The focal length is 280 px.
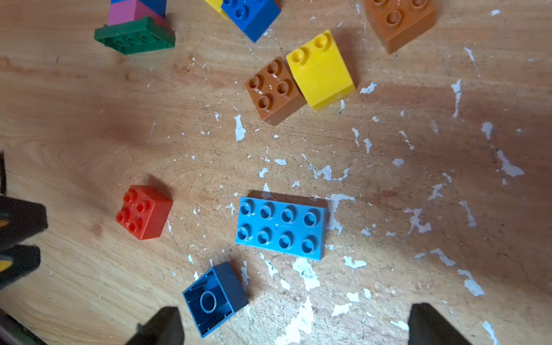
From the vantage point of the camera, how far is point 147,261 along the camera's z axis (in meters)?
0.26

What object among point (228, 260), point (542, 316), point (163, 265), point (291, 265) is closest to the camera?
point (542, 316)

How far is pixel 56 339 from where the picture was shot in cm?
29.3

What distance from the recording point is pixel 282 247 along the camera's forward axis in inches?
7.49

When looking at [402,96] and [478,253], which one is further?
[402,96]

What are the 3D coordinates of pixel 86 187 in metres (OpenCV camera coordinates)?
(-0.186, 0.013, 0.295)

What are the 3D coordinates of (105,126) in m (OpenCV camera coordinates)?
(-0.168, -0.043, 0.292)

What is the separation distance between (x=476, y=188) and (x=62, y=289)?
0.36 metres

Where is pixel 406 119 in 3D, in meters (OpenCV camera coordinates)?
(0.084, -0.032, 0.174)

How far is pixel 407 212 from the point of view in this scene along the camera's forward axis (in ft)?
0.56

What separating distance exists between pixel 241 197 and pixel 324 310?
0.09 m

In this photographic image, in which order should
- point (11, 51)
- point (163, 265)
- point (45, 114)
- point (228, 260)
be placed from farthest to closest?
point (11, 51), point (45, 114), point (163, 265), point (228, 260)

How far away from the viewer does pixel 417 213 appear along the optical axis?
16.8cm

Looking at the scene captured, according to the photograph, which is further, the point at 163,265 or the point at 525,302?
the point at 163,265

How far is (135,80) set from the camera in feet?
0.92

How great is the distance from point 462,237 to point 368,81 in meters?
0.11

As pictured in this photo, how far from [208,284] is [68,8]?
1.117ft

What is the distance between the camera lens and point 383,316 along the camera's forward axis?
173 mm

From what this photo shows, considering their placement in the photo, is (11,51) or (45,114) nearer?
(45,114)

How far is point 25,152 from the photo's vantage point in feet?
1.13

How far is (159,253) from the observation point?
0.820ft

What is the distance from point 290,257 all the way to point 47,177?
0.939 feet

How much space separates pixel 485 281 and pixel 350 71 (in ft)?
0.47
